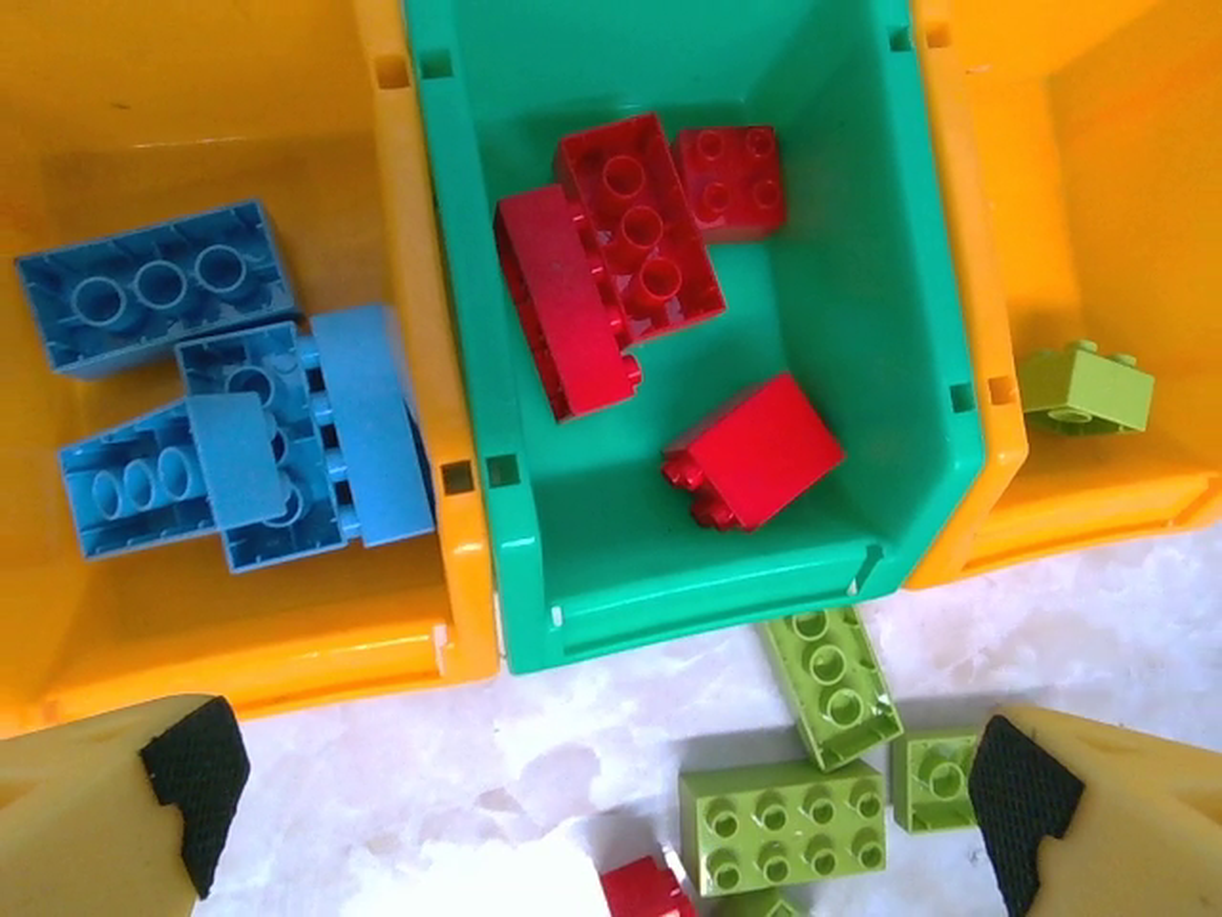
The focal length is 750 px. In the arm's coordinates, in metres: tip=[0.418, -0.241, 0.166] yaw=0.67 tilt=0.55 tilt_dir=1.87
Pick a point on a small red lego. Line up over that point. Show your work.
Small red lego: pixel (642, 889)
Spot straight below the gripper: (522, 623)
Gap right in the picture: about 0.044 m
Gap up in the picture: about -0.091 m
Picture right, in the arm's axes = (cos(yaw), sin(yaw)) = (cos(0.67), sin(0.67)) = (0.784, 0.621)
Picture up, in the arm's axes = (-sin(yaw), cos(yaw)) = (-0.621, 0.784)
Move = gap right * picture right + gap up * picture up = 0.044 * (0.784, 0.621) + (-0.091) * (-0.621, 0.784) = (0.091, -0.044) m
New position = tip + move = (0.418, -0.241) + (0.091, -0.044) = (0.509, -0.285) m
Distance to move = sqrt(0.091^2 + (-0.044)^2) = 0.101 m
Lined up already (within 0.02 m)? 0.101 >= 0.02, so no
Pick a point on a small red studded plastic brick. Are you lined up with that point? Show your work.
Small red studded plastic brick: pixel (566, 319)
Spot straight below the gripper: (522, 623)
Gap right in the picture: about 0.014 m
Gap up in the picture: about 0.080 m
Picture right, in the arm's axes = (cos(yaw), sin(yaw)) = (cos(0.67), sin(0.67)) = (0.784, 0.621)
Picture up, in the arm's axes = (-sin(yaw), cos(yaw)) = (-0.621, 0.784)
Move = gap right * picture right + gap up * picture up = 0.014 * (0.784, 0.621) + 0.080 * (-0.621, 0.784) = (-0.039, 0.071) m
New position = tip + move = (0.418, -0.241) + (-0.039, 0.071) = (0.379, -0.170) m
Distance to move = sqrt((-0.039)^2 + 0.071^2) = 0.081 m
Lined up (within 0.02 m)? 0.081 >= 0.02, so no
